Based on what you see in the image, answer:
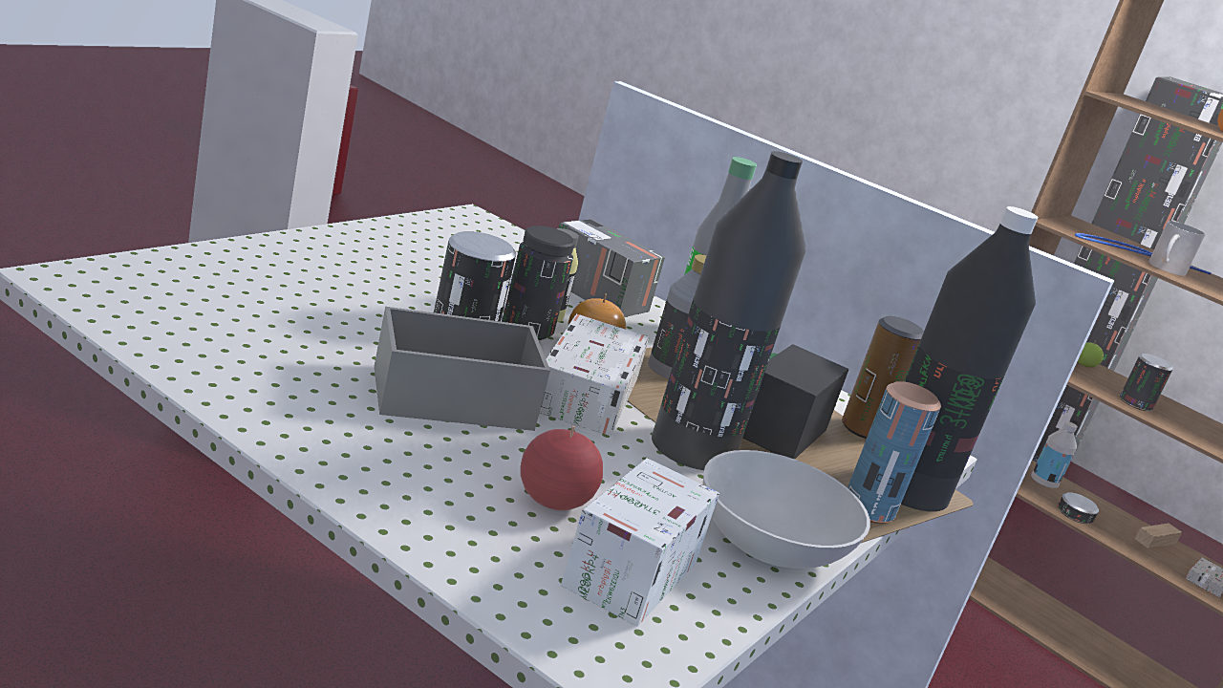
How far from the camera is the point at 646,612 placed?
0.890 metres

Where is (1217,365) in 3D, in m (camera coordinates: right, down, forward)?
(1.816, 0.064, 3.454)

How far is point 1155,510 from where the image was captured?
3.607 metres

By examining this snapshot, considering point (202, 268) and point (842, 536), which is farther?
point (202, 268)

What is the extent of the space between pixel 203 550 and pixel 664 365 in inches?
53.21

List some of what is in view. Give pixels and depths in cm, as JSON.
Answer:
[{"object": "box", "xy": [592, 374], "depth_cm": 114.6}]

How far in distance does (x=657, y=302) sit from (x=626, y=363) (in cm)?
35.0

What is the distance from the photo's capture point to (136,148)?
424.0cm

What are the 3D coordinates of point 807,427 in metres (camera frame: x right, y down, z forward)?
(0.204, 0.087, 1.197)

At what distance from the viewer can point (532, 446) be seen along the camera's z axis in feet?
3.236

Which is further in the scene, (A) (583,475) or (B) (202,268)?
(B) (202,268)

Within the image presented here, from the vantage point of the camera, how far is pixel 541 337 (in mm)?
1312

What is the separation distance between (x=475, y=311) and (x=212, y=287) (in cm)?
28.2

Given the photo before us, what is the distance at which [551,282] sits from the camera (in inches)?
50.51

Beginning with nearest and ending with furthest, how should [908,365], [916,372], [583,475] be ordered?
[583,475]
[916,372]
[908,365]

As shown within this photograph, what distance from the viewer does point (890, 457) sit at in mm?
1092

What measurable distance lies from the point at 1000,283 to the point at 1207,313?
9.067 feet

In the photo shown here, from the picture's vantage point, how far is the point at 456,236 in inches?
48.74
